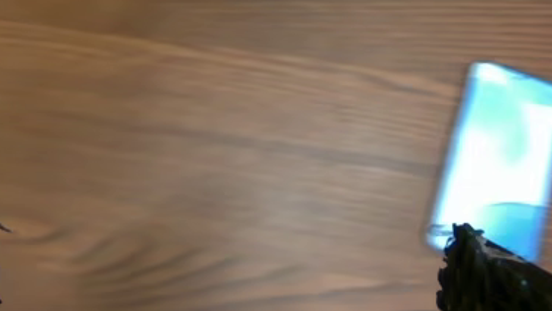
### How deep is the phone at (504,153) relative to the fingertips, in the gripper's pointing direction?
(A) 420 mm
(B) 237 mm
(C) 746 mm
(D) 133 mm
(B) 237 mm

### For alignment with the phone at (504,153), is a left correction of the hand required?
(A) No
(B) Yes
(A) No

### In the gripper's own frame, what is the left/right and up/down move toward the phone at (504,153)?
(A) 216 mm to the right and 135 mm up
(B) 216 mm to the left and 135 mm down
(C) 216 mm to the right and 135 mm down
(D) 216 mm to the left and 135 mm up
(C) 216 mm to the right and 135 mm down

